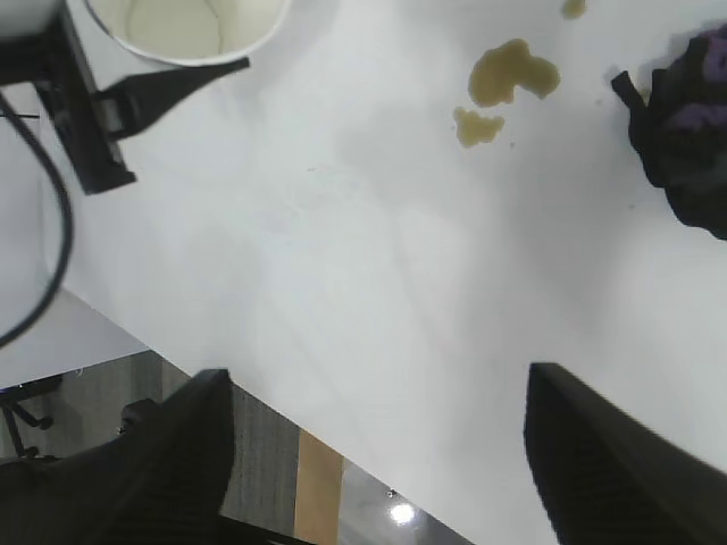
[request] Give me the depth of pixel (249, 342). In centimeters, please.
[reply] about 50.1 centimeters
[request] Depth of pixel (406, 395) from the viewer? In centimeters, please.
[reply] about 39.7 centimeters
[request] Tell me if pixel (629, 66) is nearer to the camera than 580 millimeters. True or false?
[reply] true
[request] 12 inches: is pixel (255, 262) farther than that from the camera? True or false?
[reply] true
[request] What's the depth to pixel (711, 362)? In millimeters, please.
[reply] about 278 millimeters
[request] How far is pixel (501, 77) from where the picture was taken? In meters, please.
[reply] about 0.331 meters
